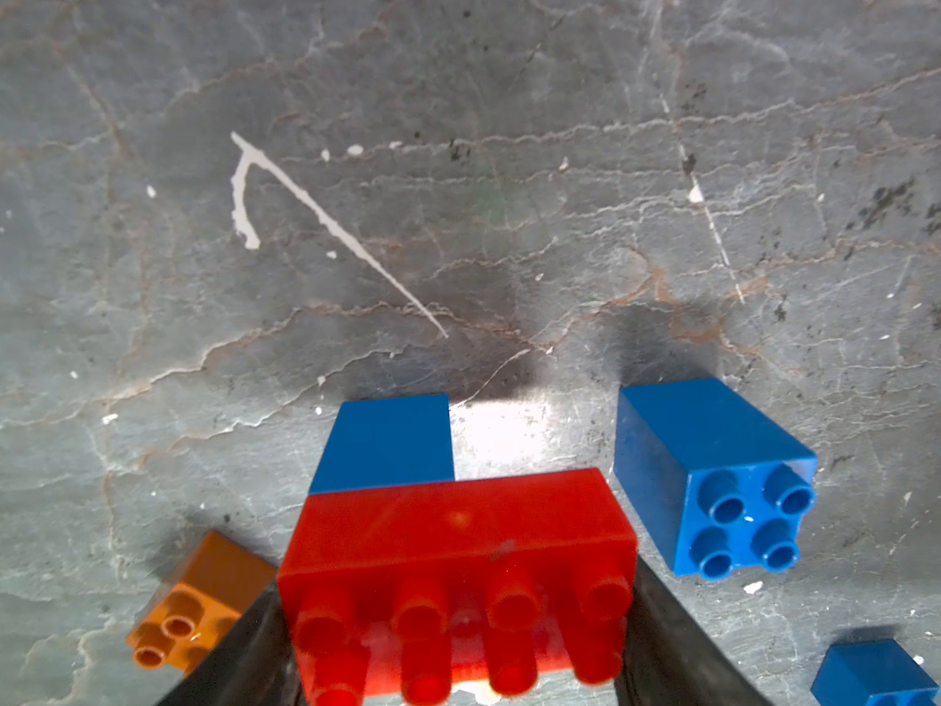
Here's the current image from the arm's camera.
Which is farther out, the red eight-stud brick at [455, 533] or the small blue brick at [388, 445]?
A: the red eight-stud brick B: the small blue brick
-> B
Looking at this picture, how long is the red eight-stud brick at [455, 533]?
A: 13 cm B: 26 cm C: 54 cm D: 6 cm
-> D
Could you work out the distance between the tall blue brick at [700, 439] and the small blue brick at [388, 445]?
A: 8 cm B: 1 cm C: 3 cm D: 4 cm
-> A
